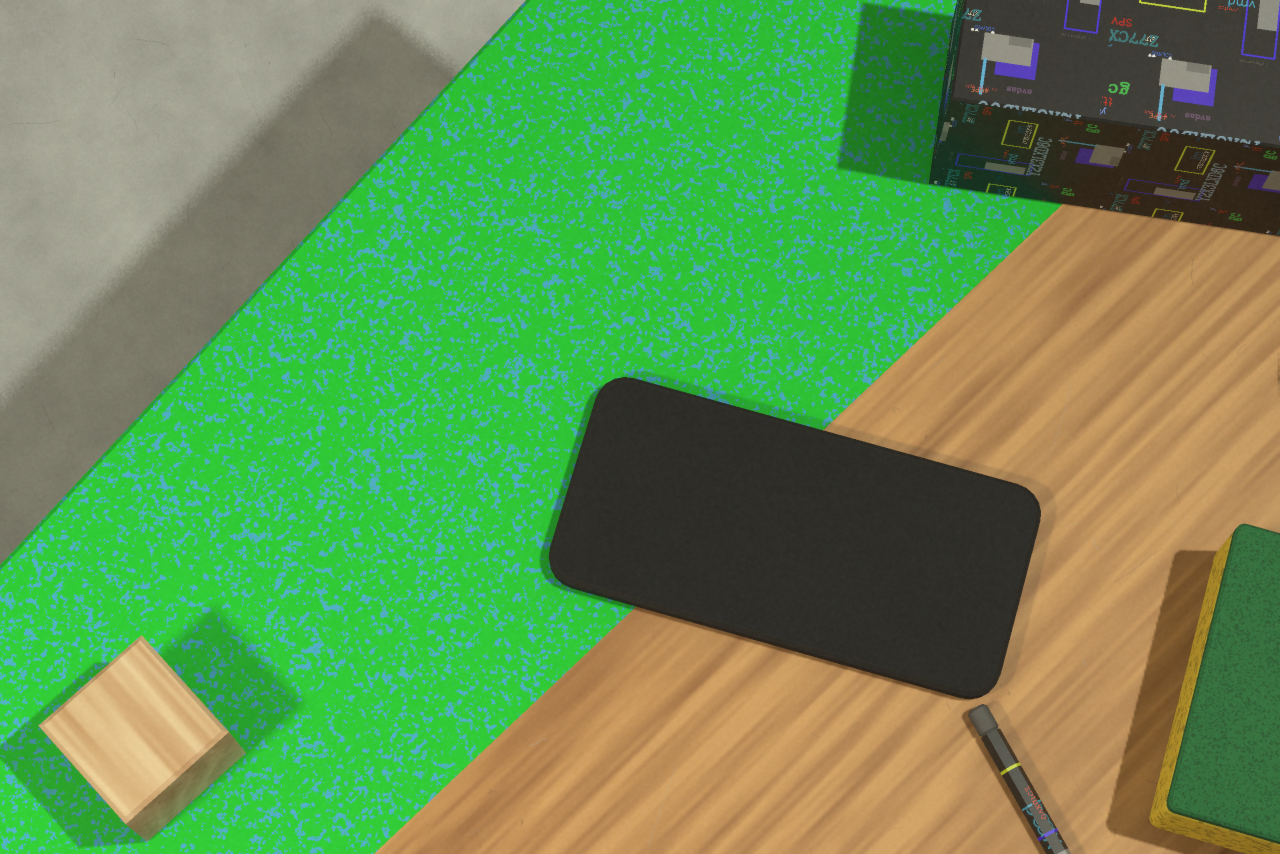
<question>For this image, determine the depth of the phone @ (796, 537). I need it in inches. Answer in a sentence.</question>
<answer>Measured from the camera, the phone @ (796, 537) is 37.1 inches away.</answer>
<question>distance from camera to the spot at pixel (954, 107)? I need it in inches. Answer in a sentence.</question>
<answer>In camera coordinates, the spot at pixel (954, 107) has a depth of 36.1 inches.</answer>
<question>Depth reading at the spot at pixel (403, 712)? I need it in inches. Answer in a sentence.</question>
<answer>The distance between the lens and the spot at pixel (403, 712) is 36.8 inches.</answer>
<question>Depth to the cube @ (142, 739), please. I need it in inches. Answer in a sentence.</question>
<answer>The estimated depth of the cube @ (142, 739) from the camera is 35.1 inches.</answer>
<question>I'm wondering how far the cube @ (142, 739) is from the phone @ (796, 537). I need it in inches. Answer in a sentence.</question>
<answer>The vector from the phone @ (796, 537) to the cube @ (142, 739) has a length of 8.7 inches.</answer>
<question>need distance the spot at pixel (839, 310) to the spot at pixel (514, 642)
I need it in inches. Answer in a sentence.</question>
<answer>The real-world distance between the spot at pixel (839, 310) and the spot at pixel (514, 642) is approximately 6.2 inches.</answer>
<question>distance from camera to the spot at pixel (839, 310)? I need it in inches. Answer in a sentence.</question>
<answer>Looking through the camera, the spot at pixel (839, 310) is about 38.3 inches away.</answer>
